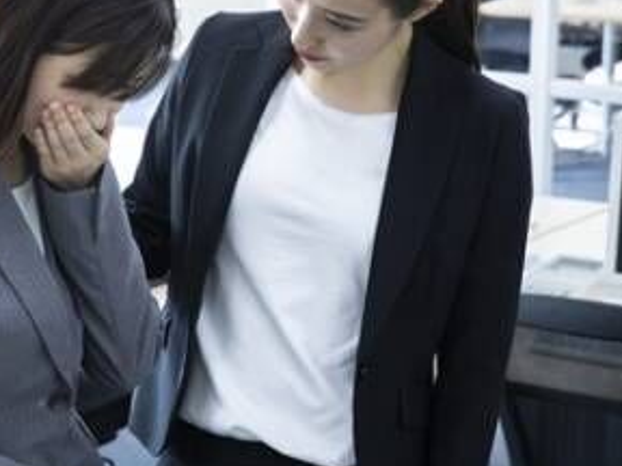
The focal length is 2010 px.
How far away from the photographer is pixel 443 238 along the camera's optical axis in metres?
2.12

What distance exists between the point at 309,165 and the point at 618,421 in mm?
1183

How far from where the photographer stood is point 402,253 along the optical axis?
6.86ft

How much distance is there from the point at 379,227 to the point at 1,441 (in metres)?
0.50

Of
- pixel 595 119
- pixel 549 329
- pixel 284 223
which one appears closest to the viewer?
pixel 284 223

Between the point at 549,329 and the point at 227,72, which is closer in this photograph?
the point at 227,72

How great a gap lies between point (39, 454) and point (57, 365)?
3.6 inches

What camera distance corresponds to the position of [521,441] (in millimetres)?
3272

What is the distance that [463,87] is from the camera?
2159 millimetres

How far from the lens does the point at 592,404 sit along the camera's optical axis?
3.16 m

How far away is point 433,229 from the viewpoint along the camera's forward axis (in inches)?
83.2

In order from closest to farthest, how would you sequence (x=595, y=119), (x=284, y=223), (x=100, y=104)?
(x=100, y=104) → (x=284, y=223) → (x=595, y=119)

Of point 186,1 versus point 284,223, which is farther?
point 186,1

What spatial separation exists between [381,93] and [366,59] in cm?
7

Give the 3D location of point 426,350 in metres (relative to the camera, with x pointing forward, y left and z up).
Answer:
(2.15, -0.12, -0.13)

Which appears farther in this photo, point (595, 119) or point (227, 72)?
point (595, 119)

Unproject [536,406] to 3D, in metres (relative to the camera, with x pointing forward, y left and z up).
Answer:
(3.25, -0.36, -0.28)

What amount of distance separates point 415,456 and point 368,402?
0.10m

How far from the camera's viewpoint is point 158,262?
7.27 feet

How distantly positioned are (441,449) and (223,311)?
11.0 inches

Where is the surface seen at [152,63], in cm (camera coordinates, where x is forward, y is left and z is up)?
(181, 14, 15)

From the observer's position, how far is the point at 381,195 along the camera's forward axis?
2.12m

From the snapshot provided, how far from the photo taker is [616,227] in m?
3.74
